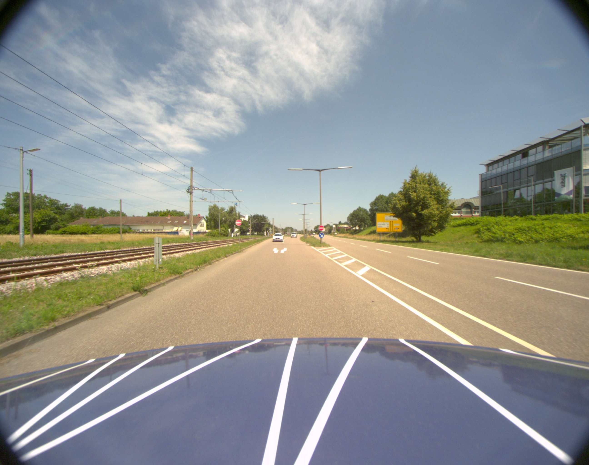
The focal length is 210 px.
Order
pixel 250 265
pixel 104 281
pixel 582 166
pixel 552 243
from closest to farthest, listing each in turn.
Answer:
1. pixel 104 281
2. pixel 250 265
3. pixel 552 243
4. pixel 582 166

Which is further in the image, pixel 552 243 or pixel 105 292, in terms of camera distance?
pixel 552 243

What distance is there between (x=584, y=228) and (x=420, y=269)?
2317 cm

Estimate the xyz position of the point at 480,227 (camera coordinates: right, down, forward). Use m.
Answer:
(23.85, -0.89, 26.61)

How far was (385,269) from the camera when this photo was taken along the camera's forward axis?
934 cm

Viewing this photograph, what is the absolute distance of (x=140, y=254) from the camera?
14.1 metres

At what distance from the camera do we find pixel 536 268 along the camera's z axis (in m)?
8.53

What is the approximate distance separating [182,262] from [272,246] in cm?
1447

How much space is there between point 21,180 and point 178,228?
52018mm

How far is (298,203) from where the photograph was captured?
170ft

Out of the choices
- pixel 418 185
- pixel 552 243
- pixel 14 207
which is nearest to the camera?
pixel 552 243

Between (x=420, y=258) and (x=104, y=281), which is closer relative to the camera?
(x=104, y=281)

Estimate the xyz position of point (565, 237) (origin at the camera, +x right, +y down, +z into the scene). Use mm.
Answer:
(22981, 248, 17605)

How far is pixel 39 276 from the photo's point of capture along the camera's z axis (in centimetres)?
687

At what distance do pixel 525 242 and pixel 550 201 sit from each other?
70.3 feet

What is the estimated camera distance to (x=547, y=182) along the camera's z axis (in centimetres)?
3175

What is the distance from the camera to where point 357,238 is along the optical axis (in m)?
45.3

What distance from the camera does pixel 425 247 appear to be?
18973 mm

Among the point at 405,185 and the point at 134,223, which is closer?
the point at 405,185

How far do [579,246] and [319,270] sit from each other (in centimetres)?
2185

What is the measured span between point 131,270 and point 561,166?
2002 inches

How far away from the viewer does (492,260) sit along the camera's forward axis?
1075 centimetres

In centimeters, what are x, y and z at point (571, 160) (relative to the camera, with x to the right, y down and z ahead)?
(3835, -1035, 2874)
